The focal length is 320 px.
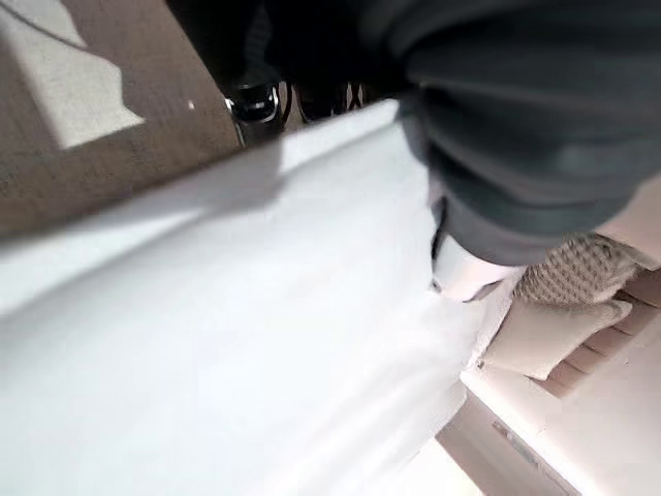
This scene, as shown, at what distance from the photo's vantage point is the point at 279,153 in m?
0.08

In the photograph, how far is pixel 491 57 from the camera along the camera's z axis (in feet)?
0.21

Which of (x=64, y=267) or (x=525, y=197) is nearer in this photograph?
(x=64, y=267)

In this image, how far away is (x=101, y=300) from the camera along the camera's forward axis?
0.07 m

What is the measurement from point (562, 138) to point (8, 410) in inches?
4.95

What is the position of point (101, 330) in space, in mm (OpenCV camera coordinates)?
(-50, 13, 69)

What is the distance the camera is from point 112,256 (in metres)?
0.07

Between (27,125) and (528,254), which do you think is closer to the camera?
(528,254)

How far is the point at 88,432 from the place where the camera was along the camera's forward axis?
0.09m

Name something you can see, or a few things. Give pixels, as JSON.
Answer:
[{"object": "smooth white cloth sheet", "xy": [228, 350]}]

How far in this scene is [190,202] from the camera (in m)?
0.07

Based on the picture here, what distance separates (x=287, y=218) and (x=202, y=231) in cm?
2.3

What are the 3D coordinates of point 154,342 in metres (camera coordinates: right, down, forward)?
(-0.043, 0.018, 0.077)

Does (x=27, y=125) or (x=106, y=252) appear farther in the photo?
(x=27, y=125)

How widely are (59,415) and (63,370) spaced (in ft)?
0.06

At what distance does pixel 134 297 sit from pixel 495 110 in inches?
3.54

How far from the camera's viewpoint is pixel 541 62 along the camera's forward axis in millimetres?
58

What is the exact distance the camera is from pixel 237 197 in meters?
0.08
